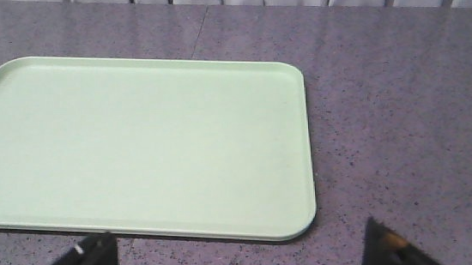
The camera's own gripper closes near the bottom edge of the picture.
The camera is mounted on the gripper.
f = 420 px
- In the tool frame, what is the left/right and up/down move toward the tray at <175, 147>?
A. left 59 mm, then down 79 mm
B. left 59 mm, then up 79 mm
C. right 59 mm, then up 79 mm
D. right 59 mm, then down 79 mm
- A. left 59 mm, then down 79 mm
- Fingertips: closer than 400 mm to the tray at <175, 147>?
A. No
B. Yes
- B. Yes
